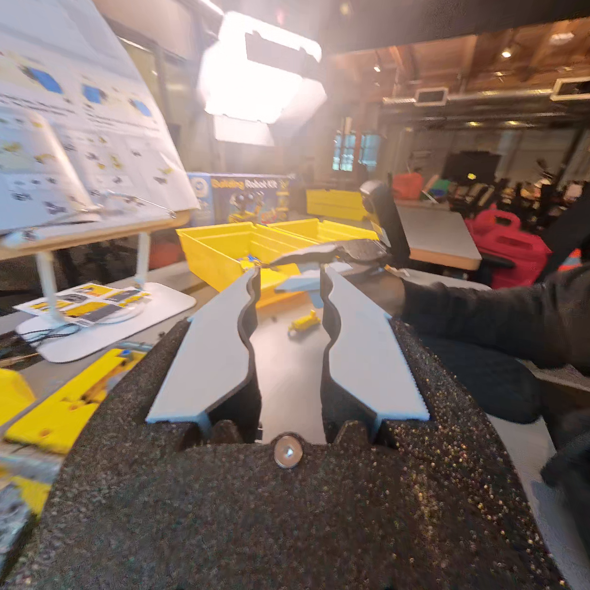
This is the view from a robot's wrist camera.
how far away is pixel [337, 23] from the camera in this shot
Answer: Close to 314.1 centimeters.
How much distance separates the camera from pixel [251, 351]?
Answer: Roughly 8.6 centimeters.
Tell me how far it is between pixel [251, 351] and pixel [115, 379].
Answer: Around 12.2 centimeters, point to point.
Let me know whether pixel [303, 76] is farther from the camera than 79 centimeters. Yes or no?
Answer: No
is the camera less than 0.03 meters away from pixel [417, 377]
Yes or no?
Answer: No
